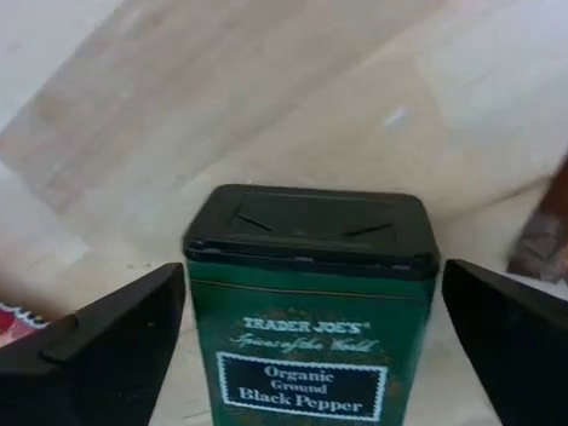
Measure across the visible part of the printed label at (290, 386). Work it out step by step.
Real span ~ 4.3 cm
Edge pixels: (219, 380), (382, 395)
Span in pixels = sqrt((382 - 219)**2 + (395 - 380)**2) = 164 px
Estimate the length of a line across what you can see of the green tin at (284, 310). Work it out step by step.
Real span ~ 5.4 cm
Edge pixels: (195, 310), (429, 310)
Span in pixels = 429 - 195 = 234 px
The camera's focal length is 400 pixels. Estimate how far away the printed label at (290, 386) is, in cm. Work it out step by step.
Distance = focal length * real span / span in pixels = 400 * 4.3 / 164 = 10.5 cm
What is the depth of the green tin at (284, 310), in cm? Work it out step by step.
Distance = focal length * real span / span in pixels = 400 * 5.4 / 234 = 9.2 cm
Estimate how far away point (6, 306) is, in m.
0.142
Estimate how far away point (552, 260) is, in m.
0.108
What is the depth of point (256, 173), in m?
0.110
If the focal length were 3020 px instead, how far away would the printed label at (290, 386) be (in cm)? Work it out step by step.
Distance = focal length * real span / span in pixels = 3020 * 4.3 / 164 = 79.2 cm
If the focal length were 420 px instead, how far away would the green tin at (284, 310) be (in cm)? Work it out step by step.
Distance = focal length * real span / span in pixels = 420 * 5.4 / 234 = 9.7 cm
